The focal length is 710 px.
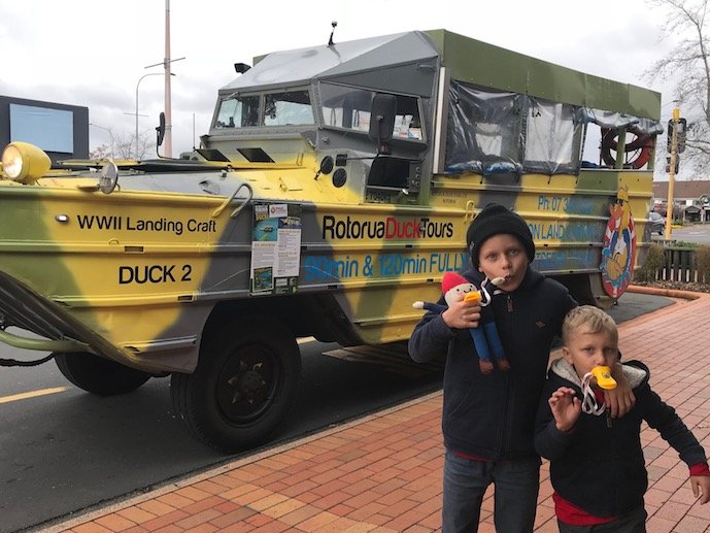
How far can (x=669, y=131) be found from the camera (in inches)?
604

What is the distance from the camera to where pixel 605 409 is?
2100mm

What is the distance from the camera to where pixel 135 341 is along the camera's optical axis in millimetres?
3711

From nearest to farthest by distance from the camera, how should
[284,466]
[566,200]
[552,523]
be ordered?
[552,523] < [284,466] < [566,200]

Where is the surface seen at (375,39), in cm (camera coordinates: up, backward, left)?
(187, -587, -17)

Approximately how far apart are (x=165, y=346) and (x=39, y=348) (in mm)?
675

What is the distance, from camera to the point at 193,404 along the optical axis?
4.17 metres

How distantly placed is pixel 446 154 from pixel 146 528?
3.63m

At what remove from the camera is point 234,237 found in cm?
411

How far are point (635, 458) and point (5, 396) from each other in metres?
5.03

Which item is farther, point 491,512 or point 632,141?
point 632,141

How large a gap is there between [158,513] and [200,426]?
0.80 m

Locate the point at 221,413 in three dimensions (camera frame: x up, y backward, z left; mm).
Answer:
(-896, -4329, 815)

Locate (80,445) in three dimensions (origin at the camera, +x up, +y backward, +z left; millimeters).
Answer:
(-1158, -4578, 1771)

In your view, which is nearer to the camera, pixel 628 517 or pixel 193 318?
pixel 628 517

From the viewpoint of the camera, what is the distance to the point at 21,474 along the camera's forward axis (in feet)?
13.5

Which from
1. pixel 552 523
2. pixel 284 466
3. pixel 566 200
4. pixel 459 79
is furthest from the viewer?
pixel 566 200

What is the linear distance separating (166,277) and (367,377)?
9.78ft

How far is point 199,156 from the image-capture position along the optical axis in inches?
234

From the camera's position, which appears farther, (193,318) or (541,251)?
(541,251)

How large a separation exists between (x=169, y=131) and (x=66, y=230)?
56.8 ft

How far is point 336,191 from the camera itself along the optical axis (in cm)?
493

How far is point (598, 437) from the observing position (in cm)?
215
